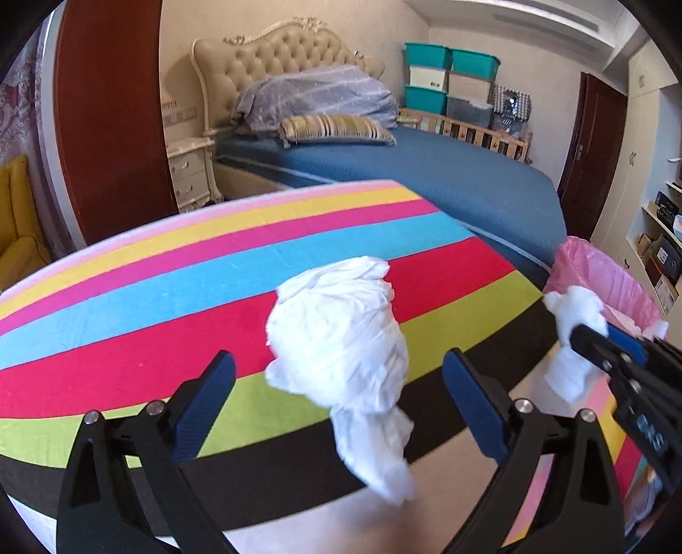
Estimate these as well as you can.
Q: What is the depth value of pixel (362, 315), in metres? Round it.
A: 0.12 m
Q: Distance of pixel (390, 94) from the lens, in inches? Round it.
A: 67 in
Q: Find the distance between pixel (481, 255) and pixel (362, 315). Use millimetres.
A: 213 mm
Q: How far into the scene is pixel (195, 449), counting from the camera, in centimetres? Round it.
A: 7 cm
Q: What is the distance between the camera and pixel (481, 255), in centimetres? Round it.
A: 27 cm
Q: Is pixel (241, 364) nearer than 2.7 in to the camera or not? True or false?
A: false
